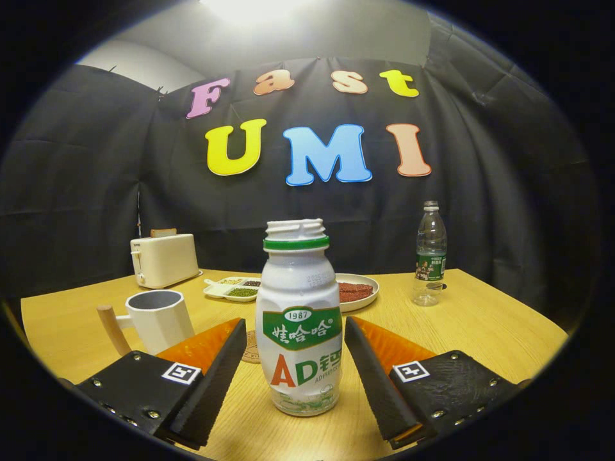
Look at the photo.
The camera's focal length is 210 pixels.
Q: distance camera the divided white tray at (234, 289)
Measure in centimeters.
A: 44.2 centimeters
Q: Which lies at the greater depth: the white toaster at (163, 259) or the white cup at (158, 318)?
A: the white toaster
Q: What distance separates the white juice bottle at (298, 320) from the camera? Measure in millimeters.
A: 101 millimeters
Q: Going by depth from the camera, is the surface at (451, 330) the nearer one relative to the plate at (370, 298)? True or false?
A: true
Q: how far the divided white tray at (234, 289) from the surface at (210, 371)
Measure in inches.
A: 15.9 inches
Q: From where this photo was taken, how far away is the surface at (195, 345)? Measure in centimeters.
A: 9.0 centimeters
